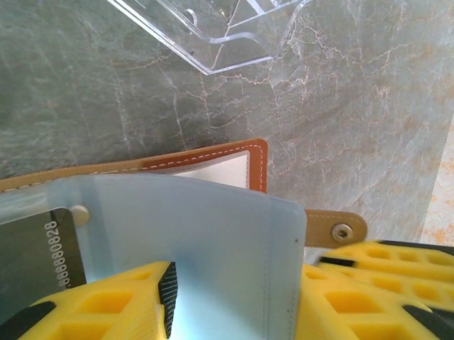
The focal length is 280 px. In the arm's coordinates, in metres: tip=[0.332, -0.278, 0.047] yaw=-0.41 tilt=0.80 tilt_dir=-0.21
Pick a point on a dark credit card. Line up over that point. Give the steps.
Dark credit card: pixel (38, 251)
Spot straight below the gripper: (227, 273)
Error right in the image ≈ -0.047 m
Error up in the image ≈ 0.017 m
Image right, in the arm's axes = (cos(yaw), sin(yaw)) = (cos(-0.41), sin(-0.41)) = (0.917, -0.399)
Image up, in the arm's axes = (-sin(yaw), cos(yaw)) = (0.399, 0.917)
Move = error right × image right + error up × image up = -0.047 × (0.917, -0.399) + 0.017 × (0.399, 0.917) = (-0.036, 0.034) m
Goal = tip + move = (0.332, -0.278) + (-0.036, 0.034) = (0.296, -0.244) m
Distance to move = √((-0.036)² + 0.034²) = 0.050 m
Lined up before moving (within 0.02 m)? 0.050 ≥ 0.02, so no
